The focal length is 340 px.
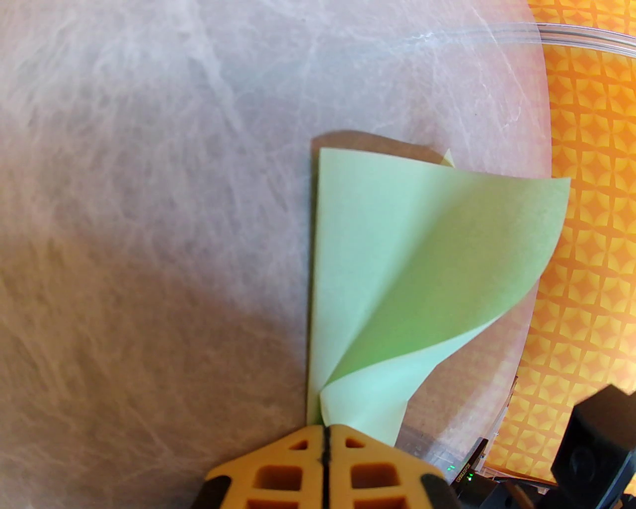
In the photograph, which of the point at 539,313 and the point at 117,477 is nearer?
the point at 117,477

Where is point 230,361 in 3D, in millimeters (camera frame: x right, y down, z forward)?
(-17, 20, 66)

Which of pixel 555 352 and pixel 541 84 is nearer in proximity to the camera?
pixel 541 84

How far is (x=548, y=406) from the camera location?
51.7 centimetres

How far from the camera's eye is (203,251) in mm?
57

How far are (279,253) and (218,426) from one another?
4.1cm

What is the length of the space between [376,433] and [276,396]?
6.2 centimetres

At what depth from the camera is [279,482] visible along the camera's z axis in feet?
0.237

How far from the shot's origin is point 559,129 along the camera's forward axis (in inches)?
17.51

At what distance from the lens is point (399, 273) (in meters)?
0.095

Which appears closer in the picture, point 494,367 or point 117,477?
point 117,477

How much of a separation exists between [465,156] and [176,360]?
136 mm

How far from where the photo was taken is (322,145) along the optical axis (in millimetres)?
72

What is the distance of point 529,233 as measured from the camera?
9.9 centimetres

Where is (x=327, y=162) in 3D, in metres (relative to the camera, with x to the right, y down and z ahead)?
(0.003, -0.023, 0.073)

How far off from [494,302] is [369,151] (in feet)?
0.200

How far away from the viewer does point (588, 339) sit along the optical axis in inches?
17.93

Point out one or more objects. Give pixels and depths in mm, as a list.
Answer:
- pale green paper plane (377, 259): 89 mm
